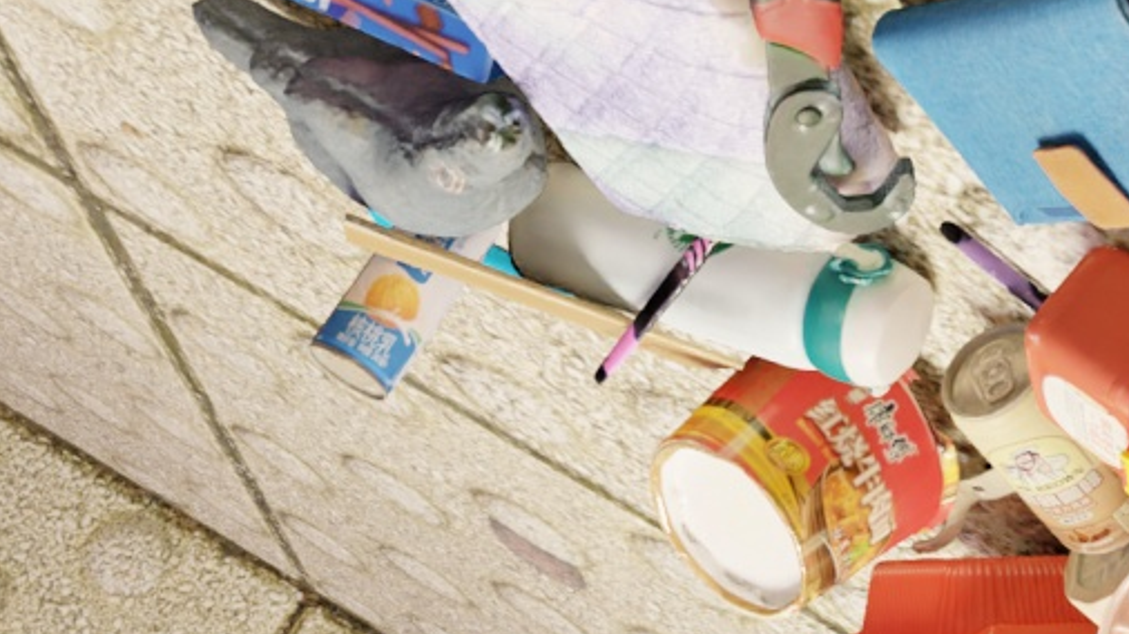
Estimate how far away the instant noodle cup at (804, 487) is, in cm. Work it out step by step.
Opposite edges: (674, 545), (917, 399)
Real size across the line of sight: about 14.7 cm
Apparent size = sqrt((917 - 674)^2 + (545 - 399)^2) = 283 px
Focal length: about 2050 px
Depth = focal length * real size / apparent size = 2050 * 14.7 / 283 = 106.5 cm
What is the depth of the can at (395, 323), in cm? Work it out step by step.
Opposite edges: (501, 224), (371, 397)
Real size across the line of sight: about 12.2 cm
Apparent size = sqrt((501 - 371)^2 + (397 - 224)^2) = 216 px
Depth = focal length * real size / apparent size = 2050 * 12.2 / 216 = 115.8 cm
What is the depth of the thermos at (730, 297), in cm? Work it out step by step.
Opposite edges: (511, 219), (926, 337)
Real size across the line of sight: about 21.0 cm
Apparent size = sqrt((926 - 511)^2 + (337 - 219)^2) = 431 px
Depth = focal length * real size / apparent size = 2050 * 21.0 / 431 = 99.9 cm
